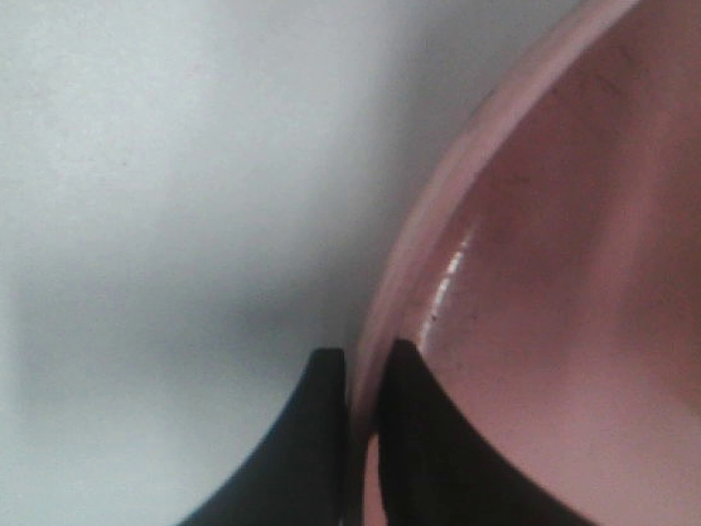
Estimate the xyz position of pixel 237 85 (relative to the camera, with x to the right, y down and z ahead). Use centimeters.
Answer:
(-2.0, -3.2, 11.2)

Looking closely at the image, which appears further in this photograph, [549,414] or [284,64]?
[549,414]

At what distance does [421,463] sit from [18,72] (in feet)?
0.30

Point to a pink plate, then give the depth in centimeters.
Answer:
[574, 303], 13.1 centimeters

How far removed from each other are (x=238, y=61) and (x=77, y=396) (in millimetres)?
75

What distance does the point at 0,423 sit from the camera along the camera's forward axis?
0.424 ft

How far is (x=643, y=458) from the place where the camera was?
0.15 metres

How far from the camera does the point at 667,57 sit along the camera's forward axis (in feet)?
0.38

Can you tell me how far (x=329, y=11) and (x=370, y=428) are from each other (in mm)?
69

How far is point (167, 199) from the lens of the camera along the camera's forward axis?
11.9cm

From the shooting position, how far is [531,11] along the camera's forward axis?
11.2cm

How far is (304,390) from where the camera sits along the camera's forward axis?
98 mm

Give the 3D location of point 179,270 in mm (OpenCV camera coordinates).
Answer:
(-33, 1, 124)

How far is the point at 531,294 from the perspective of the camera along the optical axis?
0.422ft

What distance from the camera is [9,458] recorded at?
0.13 metres

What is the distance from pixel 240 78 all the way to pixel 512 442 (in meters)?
0.09

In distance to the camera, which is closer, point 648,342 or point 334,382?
point 334,382
